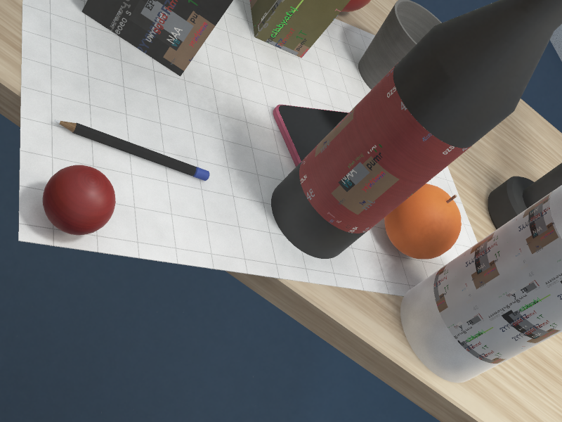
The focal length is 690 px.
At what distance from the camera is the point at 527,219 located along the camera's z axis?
490mm

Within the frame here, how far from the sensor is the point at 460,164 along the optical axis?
77.2cm

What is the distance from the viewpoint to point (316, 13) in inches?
25.91

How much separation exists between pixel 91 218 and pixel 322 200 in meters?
0.175

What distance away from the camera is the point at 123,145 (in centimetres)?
48.9

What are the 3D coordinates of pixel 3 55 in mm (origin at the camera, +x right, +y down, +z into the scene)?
(-193, -108, 482)

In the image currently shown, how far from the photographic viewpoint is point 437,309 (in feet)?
1.757

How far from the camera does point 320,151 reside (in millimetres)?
512

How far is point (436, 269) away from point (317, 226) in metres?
0.165

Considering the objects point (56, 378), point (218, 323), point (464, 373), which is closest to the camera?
point (464, 373)

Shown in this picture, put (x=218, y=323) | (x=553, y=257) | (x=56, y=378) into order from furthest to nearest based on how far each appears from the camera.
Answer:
(x=218, y=323) → (x=56, y=378) → (x=553, y=257)

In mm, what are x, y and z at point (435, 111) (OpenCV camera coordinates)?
(97, -63, 437)

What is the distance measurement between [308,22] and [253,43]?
56 mm

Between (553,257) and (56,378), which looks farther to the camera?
(56,378)

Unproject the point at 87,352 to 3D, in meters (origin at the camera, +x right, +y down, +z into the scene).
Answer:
(-0.375, 0.275, 1.343)

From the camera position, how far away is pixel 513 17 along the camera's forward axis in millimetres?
410

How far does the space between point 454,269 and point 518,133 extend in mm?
437

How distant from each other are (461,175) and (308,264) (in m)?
0.292

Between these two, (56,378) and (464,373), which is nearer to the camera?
(464,373)

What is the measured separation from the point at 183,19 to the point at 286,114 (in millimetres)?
131

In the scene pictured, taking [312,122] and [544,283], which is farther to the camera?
[312,122]

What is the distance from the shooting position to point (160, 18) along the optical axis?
1.779 feet

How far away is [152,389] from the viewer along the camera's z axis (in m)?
1.378
